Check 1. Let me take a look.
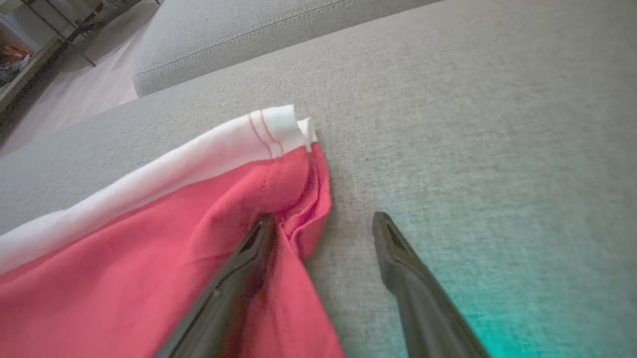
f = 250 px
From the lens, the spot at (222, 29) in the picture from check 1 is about 35.9 centimeters away.
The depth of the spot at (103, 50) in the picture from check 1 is 200.5 centimeters.
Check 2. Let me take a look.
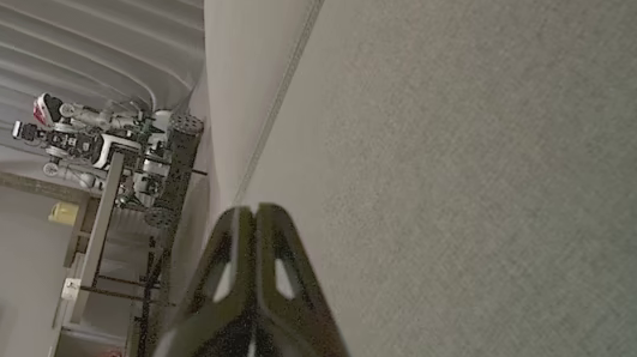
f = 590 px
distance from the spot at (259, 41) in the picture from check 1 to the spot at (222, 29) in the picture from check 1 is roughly 6.6 centimeters
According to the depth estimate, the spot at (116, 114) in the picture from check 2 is 335.8 centimeters from the camera.
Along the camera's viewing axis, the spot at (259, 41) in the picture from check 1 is 34.7 centimeters out.
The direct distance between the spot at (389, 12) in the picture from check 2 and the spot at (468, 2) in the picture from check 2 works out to 7.2 centimeters.
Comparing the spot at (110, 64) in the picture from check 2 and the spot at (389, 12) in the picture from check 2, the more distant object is the spot at (110, 64) in the picture from check 2.
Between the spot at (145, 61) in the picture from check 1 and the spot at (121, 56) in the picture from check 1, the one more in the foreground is the spot at (145, 61) in the picture from check 1.
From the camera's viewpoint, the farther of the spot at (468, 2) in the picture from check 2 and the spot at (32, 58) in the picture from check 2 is the spot at (32, 58) in the picture from check 2.
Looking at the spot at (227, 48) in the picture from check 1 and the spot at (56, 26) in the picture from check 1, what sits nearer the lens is the spot at (227, 48) in the picture from check 1.
